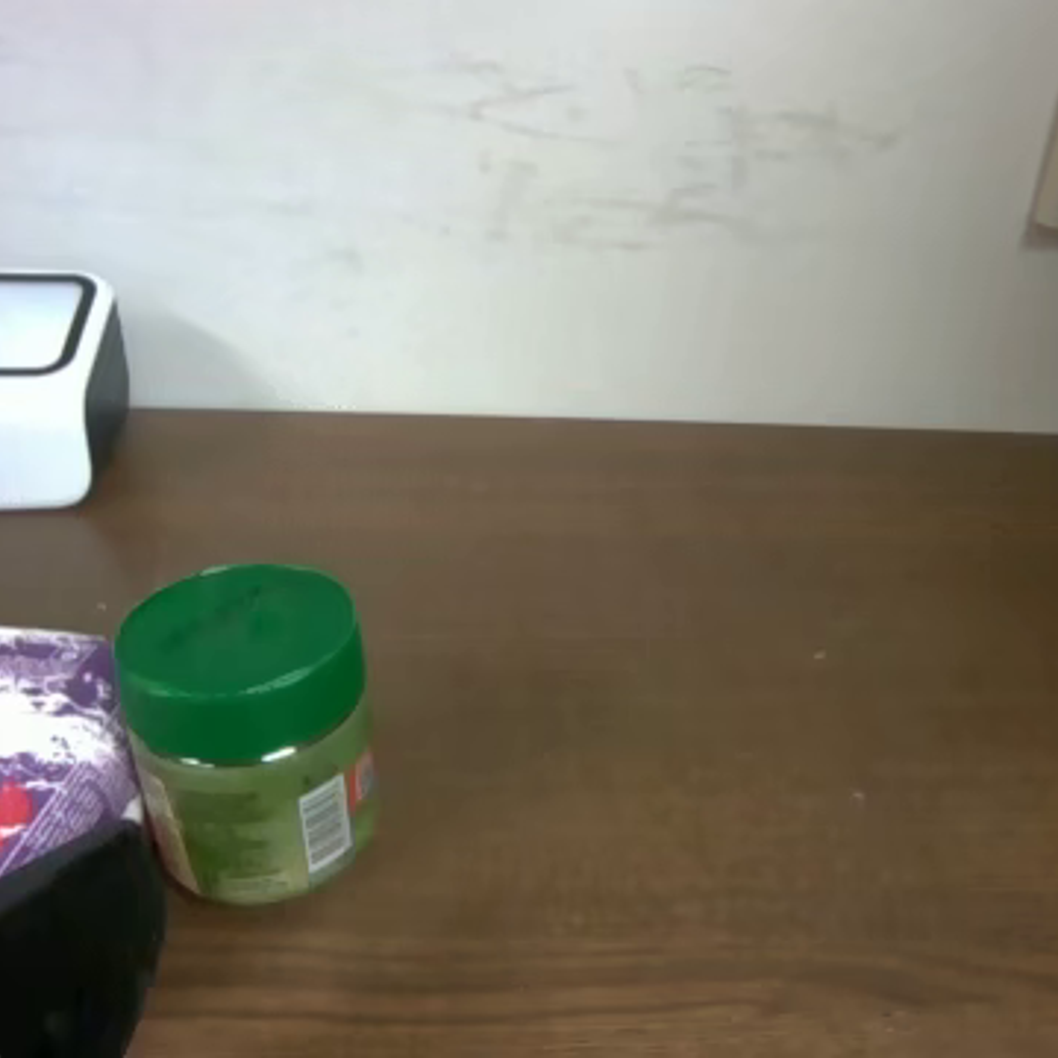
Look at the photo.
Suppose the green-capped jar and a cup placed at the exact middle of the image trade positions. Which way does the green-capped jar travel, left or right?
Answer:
right
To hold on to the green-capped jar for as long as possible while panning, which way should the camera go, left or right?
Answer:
left
